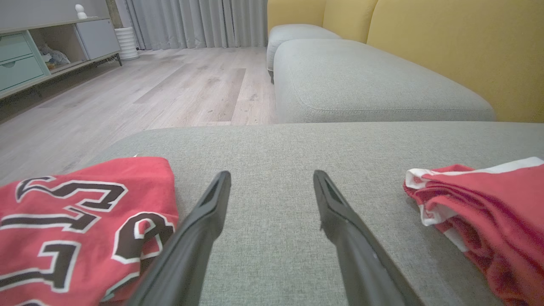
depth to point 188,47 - 324.5 centimeters
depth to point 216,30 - 313.8 centimeters
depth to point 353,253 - 6.6 centimeters
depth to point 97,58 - 198.5 centimeters
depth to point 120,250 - 12.6 centimeters
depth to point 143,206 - 16.5 centimeters
